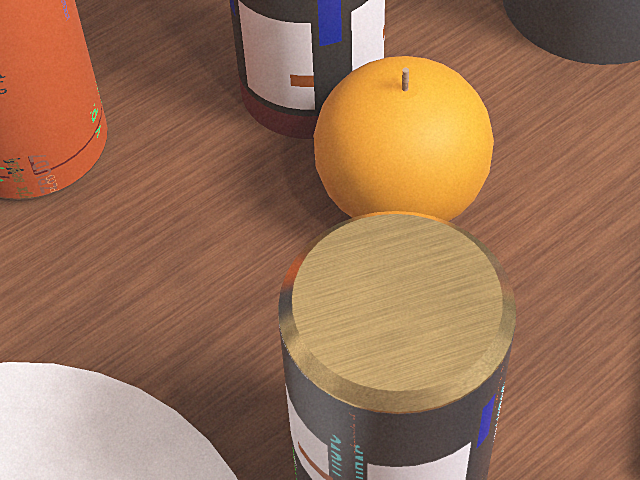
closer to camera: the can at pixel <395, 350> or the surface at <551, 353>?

can at pixel <395, 350>

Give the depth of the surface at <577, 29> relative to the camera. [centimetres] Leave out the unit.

53.8

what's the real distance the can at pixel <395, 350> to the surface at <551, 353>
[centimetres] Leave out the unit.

15.4

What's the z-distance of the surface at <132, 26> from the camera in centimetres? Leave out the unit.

57.5

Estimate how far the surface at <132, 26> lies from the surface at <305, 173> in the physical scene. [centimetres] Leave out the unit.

12.2

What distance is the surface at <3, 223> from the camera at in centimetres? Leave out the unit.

51.0

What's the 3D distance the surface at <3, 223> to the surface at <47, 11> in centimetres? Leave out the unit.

10.4

